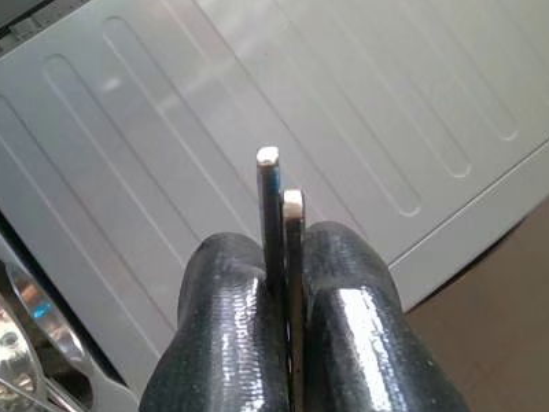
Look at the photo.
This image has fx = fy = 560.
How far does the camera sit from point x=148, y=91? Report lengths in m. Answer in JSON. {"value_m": 0.600}
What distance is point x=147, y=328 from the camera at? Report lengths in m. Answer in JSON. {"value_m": 0.608}
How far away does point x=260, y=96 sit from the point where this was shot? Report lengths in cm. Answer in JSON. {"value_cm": 61.8}
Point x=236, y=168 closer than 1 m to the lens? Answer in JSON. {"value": true}
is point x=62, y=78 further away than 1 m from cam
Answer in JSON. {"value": false}
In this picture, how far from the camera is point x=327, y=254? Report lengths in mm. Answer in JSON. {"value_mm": 79}
